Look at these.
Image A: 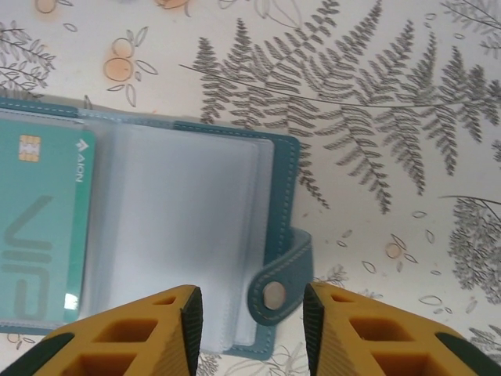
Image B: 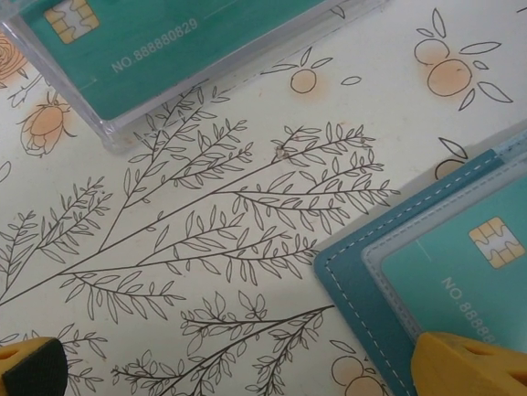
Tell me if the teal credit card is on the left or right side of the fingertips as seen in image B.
right

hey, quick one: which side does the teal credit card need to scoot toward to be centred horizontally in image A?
right

